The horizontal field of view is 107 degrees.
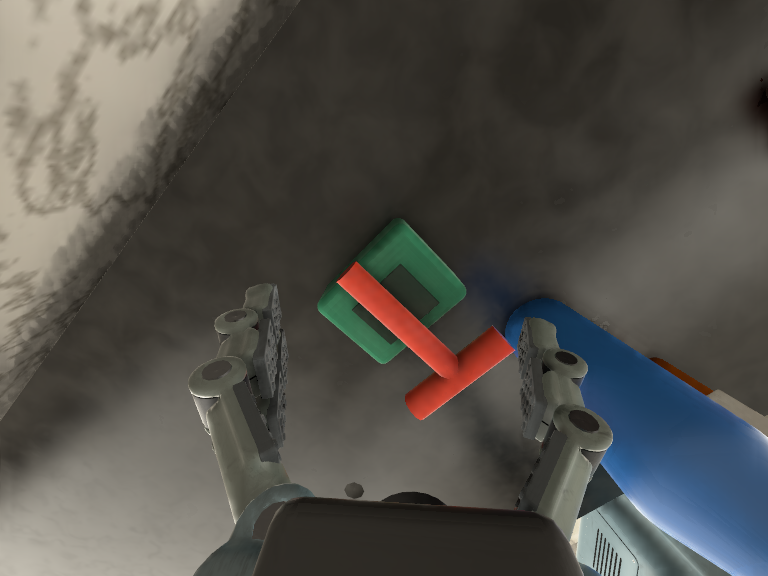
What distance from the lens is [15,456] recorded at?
15.33 inches

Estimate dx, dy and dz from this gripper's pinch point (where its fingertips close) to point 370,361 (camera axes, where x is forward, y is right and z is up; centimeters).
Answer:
(19.7, -2.4, -6.8)

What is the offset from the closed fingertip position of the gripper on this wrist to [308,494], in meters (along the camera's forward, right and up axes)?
(-0.091, -0.022, -0.019)

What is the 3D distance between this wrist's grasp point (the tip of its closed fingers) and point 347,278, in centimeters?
7.5

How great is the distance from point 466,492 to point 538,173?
0.434m

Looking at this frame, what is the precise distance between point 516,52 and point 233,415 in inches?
12.68

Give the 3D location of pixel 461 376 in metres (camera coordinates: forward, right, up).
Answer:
(0.233, 0.063, -0.072)

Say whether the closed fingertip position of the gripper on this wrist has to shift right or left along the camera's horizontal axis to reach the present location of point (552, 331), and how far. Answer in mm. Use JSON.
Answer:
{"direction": "right", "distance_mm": 67}

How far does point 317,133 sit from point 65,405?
18.08 inches

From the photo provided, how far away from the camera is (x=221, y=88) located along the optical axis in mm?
330

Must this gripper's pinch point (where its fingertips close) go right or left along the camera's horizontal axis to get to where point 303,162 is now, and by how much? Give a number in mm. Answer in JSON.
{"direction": "left", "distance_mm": 84}

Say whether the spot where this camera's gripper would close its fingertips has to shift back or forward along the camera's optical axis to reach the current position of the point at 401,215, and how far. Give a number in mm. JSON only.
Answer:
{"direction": "forward", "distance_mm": 140}

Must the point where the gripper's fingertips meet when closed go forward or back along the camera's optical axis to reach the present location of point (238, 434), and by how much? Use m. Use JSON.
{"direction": "back", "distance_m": 0.079}

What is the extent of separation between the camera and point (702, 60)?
0.797 feet

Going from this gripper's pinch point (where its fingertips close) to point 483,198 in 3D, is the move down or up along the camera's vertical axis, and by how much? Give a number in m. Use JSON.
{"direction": "up", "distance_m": 0.107}

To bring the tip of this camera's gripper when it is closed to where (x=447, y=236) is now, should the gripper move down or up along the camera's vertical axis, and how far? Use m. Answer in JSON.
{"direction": "up", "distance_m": 0.072}

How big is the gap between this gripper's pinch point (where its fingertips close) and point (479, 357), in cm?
11.5

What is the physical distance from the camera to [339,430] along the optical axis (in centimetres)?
37.7

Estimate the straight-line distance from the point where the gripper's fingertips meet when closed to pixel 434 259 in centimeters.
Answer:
11.1

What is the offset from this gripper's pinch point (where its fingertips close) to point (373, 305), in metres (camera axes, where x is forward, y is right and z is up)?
(0.069, -0.016, 0.007)
